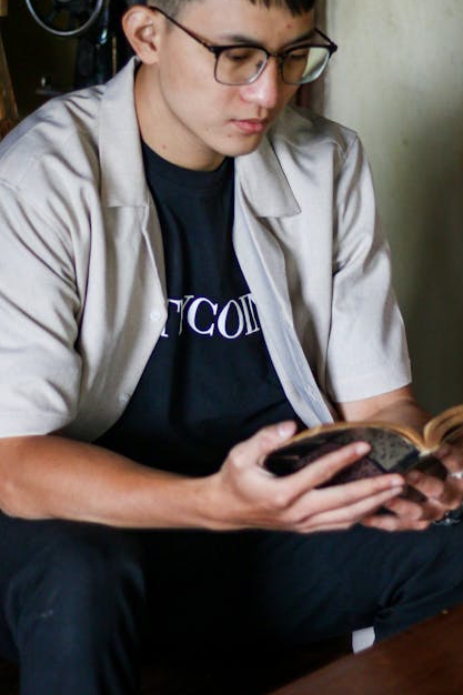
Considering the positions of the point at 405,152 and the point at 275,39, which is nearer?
the point at 275,39

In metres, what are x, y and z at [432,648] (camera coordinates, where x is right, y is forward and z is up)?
(0.21, 1.64, -0.31)

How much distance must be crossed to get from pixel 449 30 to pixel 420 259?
475 mm

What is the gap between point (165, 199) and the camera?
81.1 inches

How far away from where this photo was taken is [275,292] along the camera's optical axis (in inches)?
81.2

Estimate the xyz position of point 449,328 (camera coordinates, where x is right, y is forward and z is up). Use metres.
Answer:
(0.44, 3.17, 0.04)

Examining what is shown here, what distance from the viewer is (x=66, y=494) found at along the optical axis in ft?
5.88

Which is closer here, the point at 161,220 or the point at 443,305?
the point at 161,220

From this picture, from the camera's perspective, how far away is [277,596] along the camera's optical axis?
2.05m

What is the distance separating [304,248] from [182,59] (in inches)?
13.6

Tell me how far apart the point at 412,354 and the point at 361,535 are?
1.25 meters

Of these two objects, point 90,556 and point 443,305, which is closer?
point 90,556

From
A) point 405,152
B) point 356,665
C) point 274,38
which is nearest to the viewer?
point 356,665

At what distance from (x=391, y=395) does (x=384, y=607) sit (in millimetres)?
286

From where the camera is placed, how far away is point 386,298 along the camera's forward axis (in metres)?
2.17

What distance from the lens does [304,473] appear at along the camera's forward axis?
1.59 metres

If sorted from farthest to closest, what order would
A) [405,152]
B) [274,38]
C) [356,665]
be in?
1. [405,152]
2. [274,38]
3. [356,665]

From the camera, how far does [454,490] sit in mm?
1911

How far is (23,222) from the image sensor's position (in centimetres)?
189

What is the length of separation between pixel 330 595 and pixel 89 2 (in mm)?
1337

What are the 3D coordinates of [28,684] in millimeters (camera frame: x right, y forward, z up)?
(-220, 1717, -365)

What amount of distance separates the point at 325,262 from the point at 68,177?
1.30 ft

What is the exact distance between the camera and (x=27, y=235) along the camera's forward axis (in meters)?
1.89
